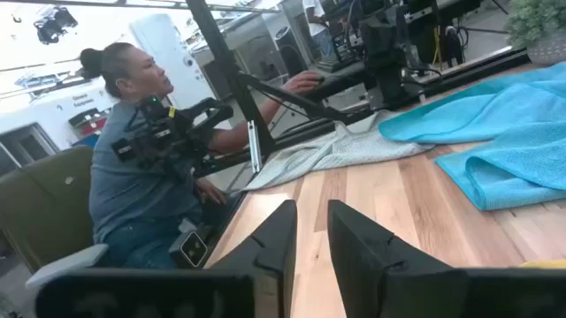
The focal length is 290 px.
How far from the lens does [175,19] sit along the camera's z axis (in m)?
4.221

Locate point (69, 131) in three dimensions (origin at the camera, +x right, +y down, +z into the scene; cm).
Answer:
(-296.7, -40.8, 392.8)

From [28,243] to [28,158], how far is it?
12.906 feet

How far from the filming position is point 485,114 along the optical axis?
44.7cm

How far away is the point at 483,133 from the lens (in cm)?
42.6

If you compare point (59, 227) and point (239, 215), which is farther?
point (59, 227)

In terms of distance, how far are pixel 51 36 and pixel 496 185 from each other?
5065 mm

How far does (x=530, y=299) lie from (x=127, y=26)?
16.525 feet

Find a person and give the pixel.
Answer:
(133, 177)

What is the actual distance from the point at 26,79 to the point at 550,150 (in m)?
5.096

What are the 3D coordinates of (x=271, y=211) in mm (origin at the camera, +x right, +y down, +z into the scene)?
(-25, 92, 523)

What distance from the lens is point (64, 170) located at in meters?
0.893

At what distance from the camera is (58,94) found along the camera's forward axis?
3870mm

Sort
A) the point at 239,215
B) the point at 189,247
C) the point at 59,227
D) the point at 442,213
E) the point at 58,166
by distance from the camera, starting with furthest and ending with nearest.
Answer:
1. the point at 58,166
2. the point at 59,227
3. the point at 239,215
4. the point at 189,247
5. the point at 442,213

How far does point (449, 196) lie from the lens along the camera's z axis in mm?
353

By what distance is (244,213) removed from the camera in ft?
1.847

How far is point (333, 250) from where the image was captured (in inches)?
3.63

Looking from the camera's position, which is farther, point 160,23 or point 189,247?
point 160,23
